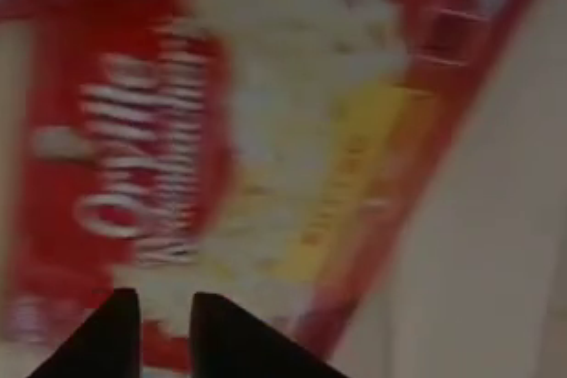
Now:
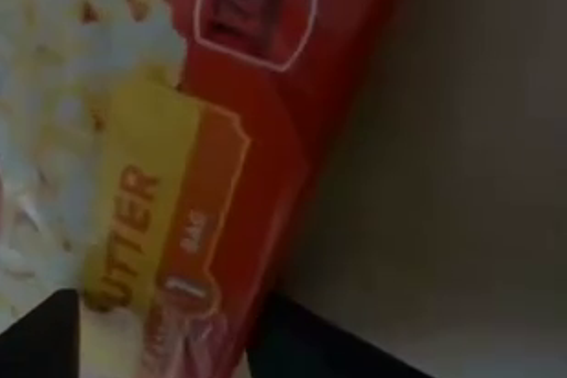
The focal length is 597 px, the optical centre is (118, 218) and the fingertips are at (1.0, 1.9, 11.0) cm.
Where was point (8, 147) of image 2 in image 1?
[258, 143]
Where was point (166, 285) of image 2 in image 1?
[362, 204]
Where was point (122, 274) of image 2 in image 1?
[329, 207]
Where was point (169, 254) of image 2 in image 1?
[371, 183]
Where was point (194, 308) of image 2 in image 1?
[378, 213]
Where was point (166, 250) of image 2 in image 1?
[369, 182]
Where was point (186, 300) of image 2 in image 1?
[373, 210]
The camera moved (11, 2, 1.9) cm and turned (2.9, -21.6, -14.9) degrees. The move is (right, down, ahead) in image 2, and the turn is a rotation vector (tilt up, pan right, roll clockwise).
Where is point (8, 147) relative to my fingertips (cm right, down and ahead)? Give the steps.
Same point in image 1: (258, 143)
Lens distortion: small
Corrected for the turn = (258, 143) rotated by (-2.9, 21.6, 14.9) degrees = (544, 241)
Disparity in x = 544 - 8 = 536 px
Pixels from centre = 544 - 118 = 426 px
Depth = (focal length * move right - pixels from centre * move ahead) / disparity = (597 * 11 - 426 * 1.9) / 536 = (6567 - 809.4) / 536 = 5757.6 / 536 = 10.7 cm
Right of the camera = (x - centre x) * depth / focal length = (8 - 118) * 10.7 / 597 = -2.0 cm
Down from the camera = (y - centre y) * depth / focal length = (147 - 218) * 10.7 / 597 = -1.3 cm
From the fingertips = (right, down, depth) - fingertips = (-2.0, -1.3, 10.7) - (1.0, 1.9, 11.0) = (-3.0, -3.2, -0.3) cm
Would closing now pinch that exact spot? no
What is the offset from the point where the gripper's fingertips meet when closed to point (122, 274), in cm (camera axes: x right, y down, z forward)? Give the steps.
Same point in image 1: (329, 207)
Lens distortion: small
Corrected for the turn = (329, 207) rotated by (-2.9, 21.6, 14.9) degrees = (626, 341)
Disparity in x = 626 - 122 = 504 px
Pixels from centre = 626 - 118 = 508 px
Depth = (focal length * move right - pixels from centre * move ahead) / disparity = (597 * 11 - 508 * 1.9) / 504 = (6567 - 965.2) / 504 = 5601.8 / 504 = 11.1 cm
Right of the camera = (x - centre x) * depth / focal length = (122 - 118) * 11.1 / 597 = 0.1 cm
Down from the camera = (y - centre y) * depth / focal length = (274 - 218) * 11.1 / 597 = 1.0 cm
From the fingertips = (right, down, depth) - fingertips = (0.1, 1.0, 11.1) - (1.0, 1.9, 11.0) = (-0.9, -0.9, 0.1) cm
Would closing now pinch that exact spot? yes
